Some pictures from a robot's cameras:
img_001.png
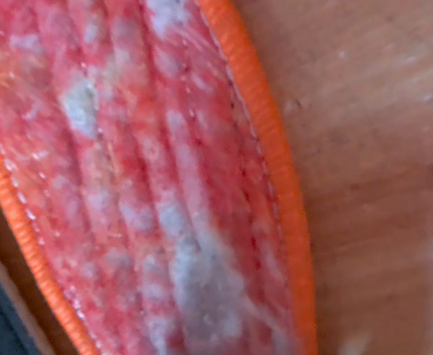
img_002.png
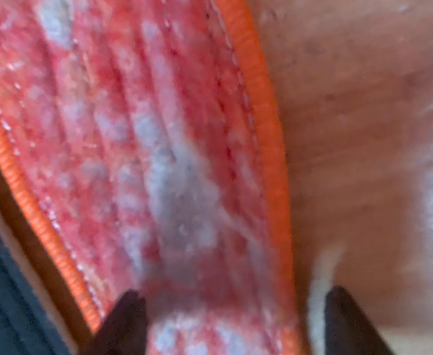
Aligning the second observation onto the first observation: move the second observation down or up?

down

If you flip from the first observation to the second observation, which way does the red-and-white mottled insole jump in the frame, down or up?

up

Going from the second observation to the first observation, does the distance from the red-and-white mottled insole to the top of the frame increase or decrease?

increase

